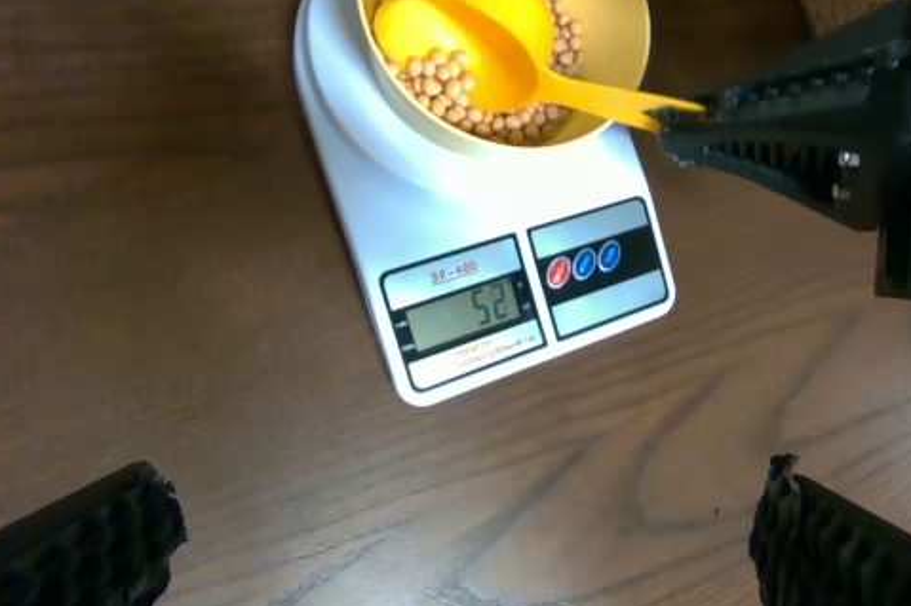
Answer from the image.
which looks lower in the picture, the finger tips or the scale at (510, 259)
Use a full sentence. The finger tips are lower in the picture.
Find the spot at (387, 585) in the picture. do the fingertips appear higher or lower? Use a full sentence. The fingertips are higher in the picture.
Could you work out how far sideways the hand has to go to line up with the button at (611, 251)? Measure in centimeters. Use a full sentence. The left/right gap between the gripper fingers and the button at (611, 251) measures 6.9 cm to the right.
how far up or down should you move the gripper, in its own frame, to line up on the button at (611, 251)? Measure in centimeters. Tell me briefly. Move 4.4 cm down.
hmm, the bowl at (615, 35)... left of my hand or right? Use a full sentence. To bring the tool in line with the bowl at (615, 35), nudge it right.
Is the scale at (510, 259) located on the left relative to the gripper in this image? no
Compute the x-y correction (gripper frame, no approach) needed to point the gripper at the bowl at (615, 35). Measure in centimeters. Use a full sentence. The gripper should go 6.2 cm to the right and 5.5 cm up.
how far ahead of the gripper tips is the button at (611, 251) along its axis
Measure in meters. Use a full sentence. The forward offset of the button at (611, 251) from the gripper's fingertips along the gripper's axis is 0.211 m.
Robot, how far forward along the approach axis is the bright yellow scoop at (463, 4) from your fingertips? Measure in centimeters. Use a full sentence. The remaining forward travel before the fingers are even with the bright yellow scoop at (463, 4) is 16.3 cm.
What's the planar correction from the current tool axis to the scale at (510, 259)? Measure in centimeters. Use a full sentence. Move the gripper 1.8 cm to the right and 4.0 cm down.
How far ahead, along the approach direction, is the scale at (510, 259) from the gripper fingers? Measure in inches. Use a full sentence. The approach-axis offset between the TCP and the scale at (510, 259) is 7.6 in.
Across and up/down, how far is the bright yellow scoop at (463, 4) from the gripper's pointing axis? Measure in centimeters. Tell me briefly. Move 0.3 cm to the left and 6.8 cm up.
